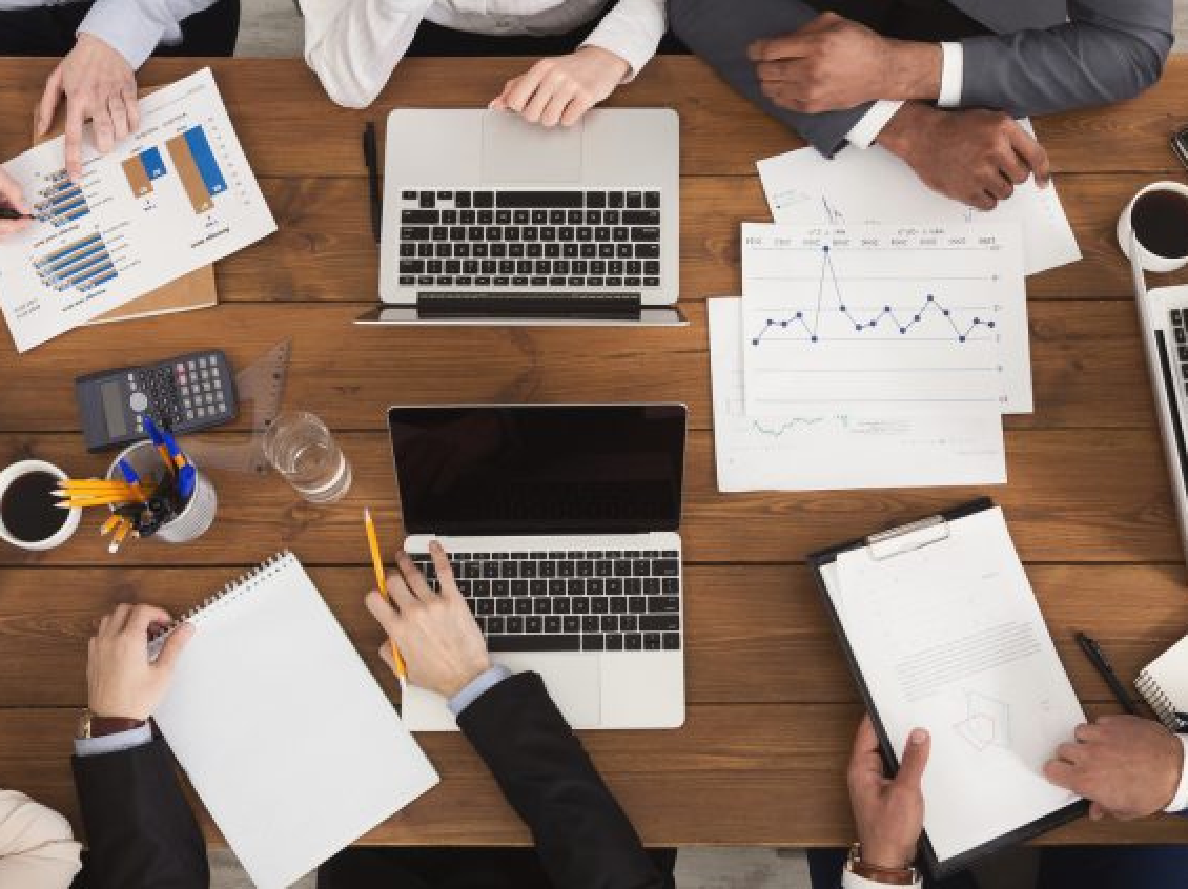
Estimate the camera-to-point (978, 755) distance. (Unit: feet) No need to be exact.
4 ft

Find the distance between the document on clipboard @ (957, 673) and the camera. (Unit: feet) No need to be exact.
4 ft

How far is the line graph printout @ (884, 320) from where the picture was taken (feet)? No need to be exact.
4 ft

